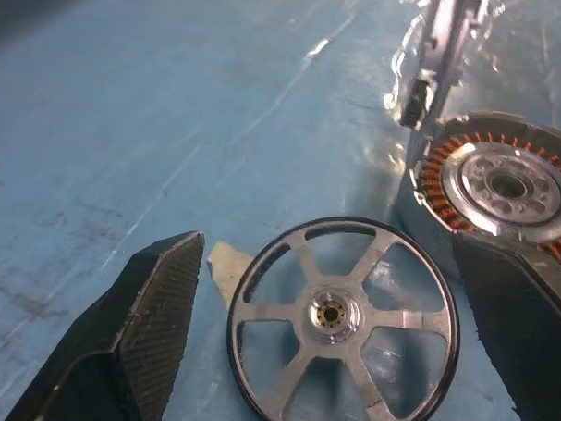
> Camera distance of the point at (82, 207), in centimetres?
Approx. 20.2 centimetres
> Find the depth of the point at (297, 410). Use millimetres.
Approx. 134 millimetres
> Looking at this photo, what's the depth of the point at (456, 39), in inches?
Approx. 4.6 inches
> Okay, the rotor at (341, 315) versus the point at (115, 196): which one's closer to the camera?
The rotor at (341, 315)
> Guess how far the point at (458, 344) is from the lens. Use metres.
Approx. 0.115 metres
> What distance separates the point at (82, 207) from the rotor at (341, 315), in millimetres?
Approx. 156 millimetres
